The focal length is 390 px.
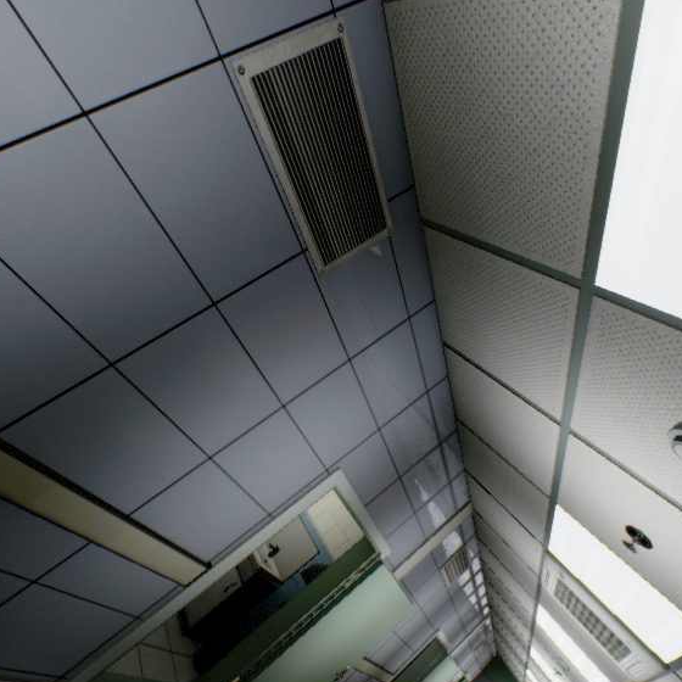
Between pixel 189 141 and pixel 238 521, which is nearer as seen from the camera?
pixel 189 141

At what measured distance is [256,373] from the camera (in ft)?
6.96

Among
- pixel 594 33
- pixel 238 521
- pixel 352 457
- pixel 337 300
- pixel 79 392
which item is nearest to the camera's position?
pixel 594 33

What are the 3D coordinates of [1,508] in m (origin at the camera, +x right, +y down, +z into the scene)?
(-1.46, 0.72, 1.77)

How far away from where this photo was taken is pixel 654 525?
6.42 ft

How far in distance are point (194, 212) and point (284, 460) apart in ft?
5.48

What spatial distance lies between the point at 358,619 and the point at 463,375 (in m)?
3.12

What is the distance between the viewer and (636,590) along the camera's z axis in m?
2.51

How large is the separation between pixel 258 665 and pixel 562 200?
453 cm

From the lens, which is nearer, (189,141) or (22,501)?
(189,141)

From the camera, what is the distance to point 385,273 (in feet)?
7.38

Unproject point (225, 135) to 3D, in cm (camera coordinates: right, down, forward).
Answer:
(-44, -79, 149)

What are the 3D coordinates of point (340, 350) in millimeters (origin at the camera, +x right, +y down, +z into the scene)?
(2, 52, 2364)

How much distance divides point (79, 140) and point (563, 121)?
1.55m

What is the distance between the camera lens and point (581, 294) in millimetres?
1516

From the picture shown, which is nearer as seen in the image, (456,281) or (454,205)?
(454,205)

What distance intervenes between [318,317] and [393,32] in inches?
52.1

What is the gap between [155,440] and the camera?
2.00 m

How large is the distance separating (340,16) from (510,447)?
110 inches

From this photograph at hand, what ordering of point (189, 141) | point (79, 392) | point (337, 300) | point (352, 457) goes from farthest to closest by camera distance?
1. point (352, 457)
2. point (337, 300)
3. point (79, 392)
4. point (189, 141)

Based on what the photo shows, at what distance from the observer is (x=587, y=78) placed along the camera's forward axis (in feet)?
3.43

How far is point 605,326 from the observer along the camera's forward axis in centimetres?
149

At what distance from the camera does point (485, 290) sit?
2020 mm
